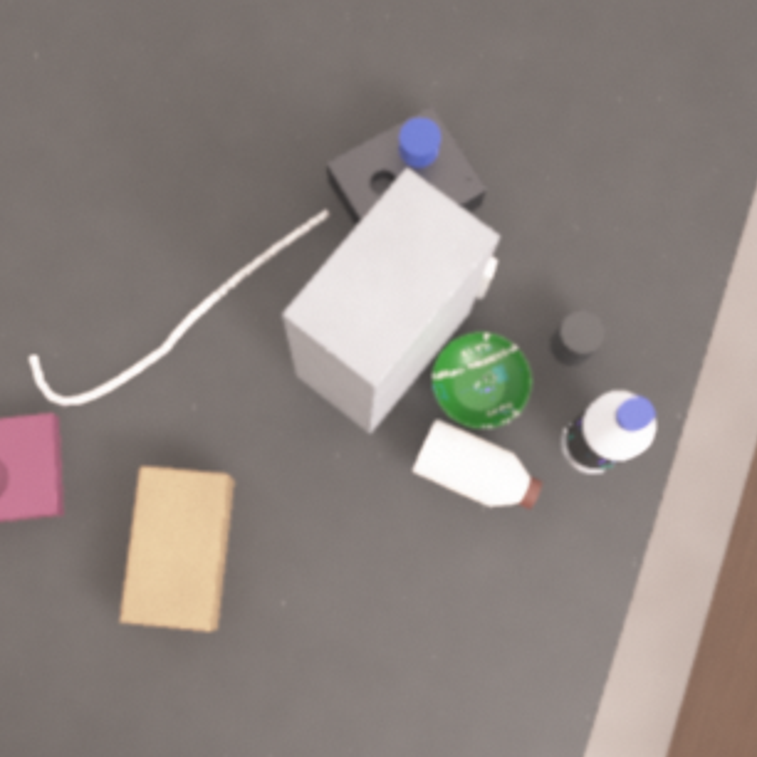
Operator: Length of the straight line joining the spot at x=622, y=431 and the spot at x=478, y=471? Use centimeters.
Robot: 14.1
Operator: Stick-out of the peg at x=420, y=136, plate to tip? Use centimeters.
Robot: 2.6
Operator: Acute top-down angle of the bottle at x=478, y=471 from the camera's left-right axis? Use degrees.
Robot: 24
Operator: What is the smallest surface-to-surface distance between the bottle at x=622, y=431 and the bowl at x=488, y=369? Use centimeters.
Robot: 4.8
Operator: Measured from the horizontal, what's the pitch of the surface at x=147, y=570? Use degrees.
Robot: 0
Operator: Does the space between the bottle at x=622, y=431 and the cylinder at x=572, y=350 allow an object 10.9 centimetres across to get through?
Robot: no
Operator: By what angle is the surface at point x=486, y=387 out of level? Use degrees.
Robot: 0
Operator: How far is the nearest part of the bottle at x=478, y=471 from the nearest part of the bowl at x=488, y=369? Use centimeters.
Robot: 0.8
